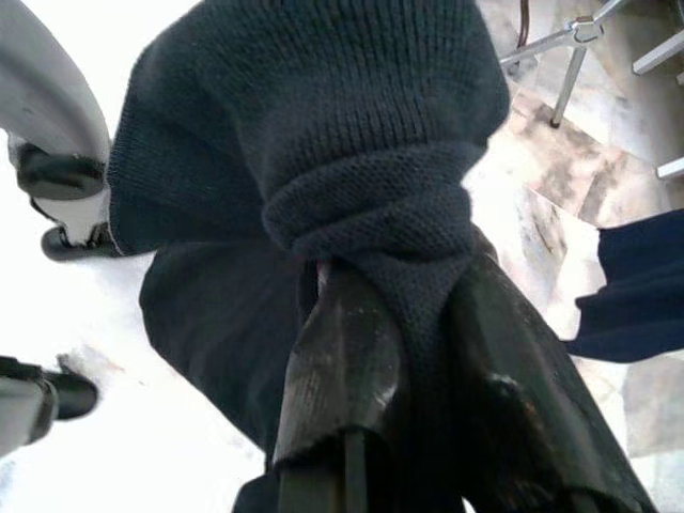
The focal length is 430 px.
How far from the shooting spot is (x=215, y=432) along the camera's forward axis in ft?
2.462

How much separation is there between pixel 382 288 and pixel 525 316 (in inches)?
0.79

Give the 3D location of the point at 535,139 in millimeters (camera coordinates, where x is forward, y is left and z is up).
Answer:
(1171, -524, 303)

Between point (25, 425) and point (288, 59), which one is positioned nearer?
point (288, 59)

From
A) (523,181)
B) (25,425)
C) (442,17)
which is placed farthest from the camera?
(523,181)

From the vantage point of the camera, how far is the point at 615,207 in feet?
4.020

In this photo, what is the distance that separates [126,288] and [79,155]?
0.438 meters

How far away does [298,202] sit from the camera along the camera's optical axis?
0.221 feet

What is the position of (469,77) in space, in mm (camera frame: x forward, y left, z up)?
(72, -21, 29)

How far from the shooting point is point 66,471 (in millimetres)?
669

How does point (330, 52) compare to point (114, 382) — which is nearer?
point (330, 52)

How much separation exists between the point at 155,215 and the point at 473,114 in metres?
0.089

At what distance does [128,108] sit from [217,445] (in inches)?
30.07

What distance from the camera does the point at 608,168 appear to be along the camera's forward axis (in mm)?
1255

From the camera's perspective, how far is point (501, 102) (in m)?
0.084

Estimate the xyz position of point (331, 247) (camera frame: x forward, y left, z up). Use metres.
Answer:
(0.068, 0.002, 0.001)

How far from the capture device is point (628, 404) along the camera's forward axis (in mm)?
1070

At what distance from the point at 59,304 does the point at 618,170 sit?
1.435 meters

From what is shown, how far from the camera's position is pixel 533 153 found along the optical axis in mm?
1156

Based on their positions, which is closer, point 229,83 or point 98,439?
point 229,83

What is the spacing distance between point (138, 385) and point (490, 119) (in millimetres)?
786

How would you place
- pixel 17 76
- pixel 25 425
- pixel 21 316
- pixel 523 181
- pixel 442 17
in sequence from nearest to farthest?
pixel 442 17, pixel 17 76, pixel 25 425, pixel 21 316, pixel 523 181

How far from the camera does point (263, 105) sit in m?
0.075
